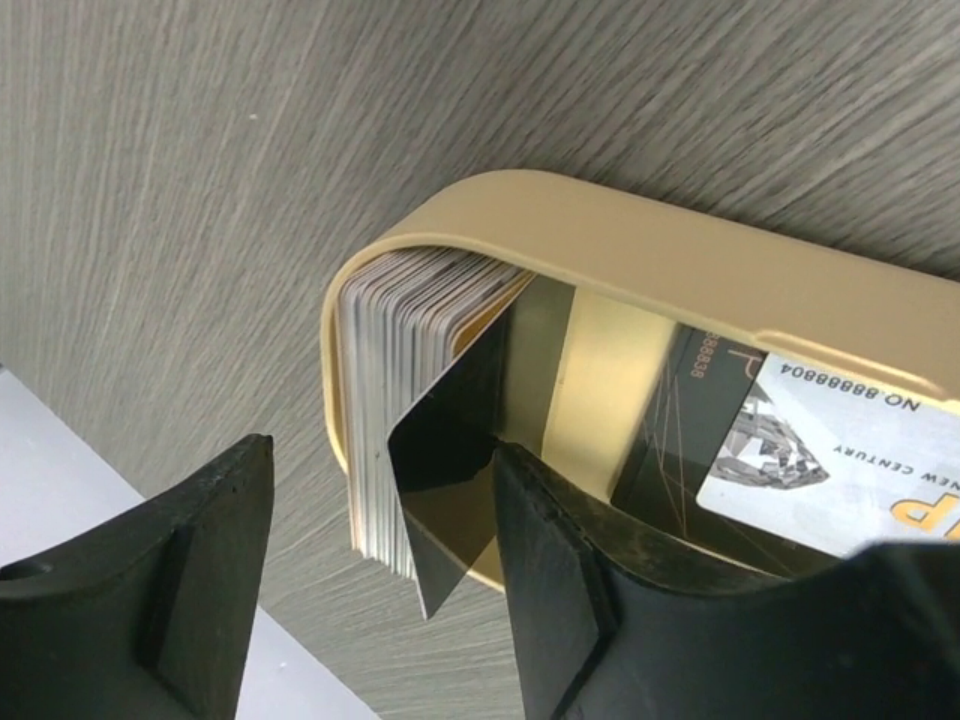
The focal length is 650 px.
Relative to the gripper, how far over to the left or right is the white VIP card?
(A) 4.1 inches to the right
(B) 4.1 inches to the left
(A)
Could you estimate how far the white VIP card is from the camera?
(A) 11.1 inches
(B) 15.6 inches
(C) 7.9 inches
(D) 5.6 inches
(D)
